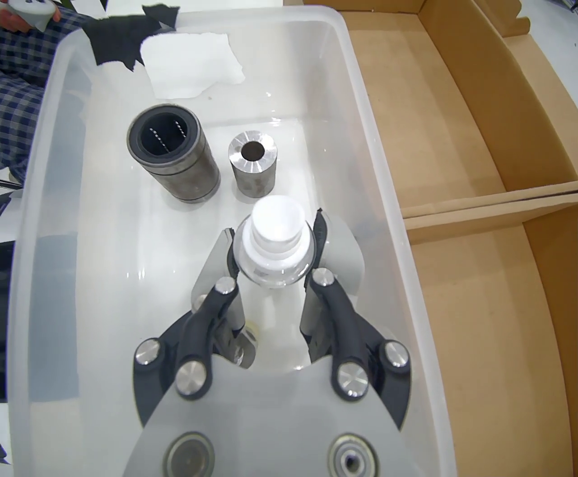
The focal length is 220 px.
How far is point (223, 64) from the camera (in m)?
0.169
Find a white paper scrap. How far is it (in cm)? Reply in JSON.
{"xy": [189, 63], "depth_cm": 16.4}
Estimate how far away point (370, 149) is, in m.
0.119
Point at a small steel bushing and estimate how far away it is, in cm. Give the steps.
Pixel: (252, 165)
Edge pixels: (230, 164), (276, 164)
Span in the image = 276 - 230 = 46 px
Actual span ≈ 3.5 cm
Distance = focal length · actual span / span in the image = 220 · 3.5 / 46 = 16.7 cm
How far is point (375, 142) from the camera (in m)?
0.119
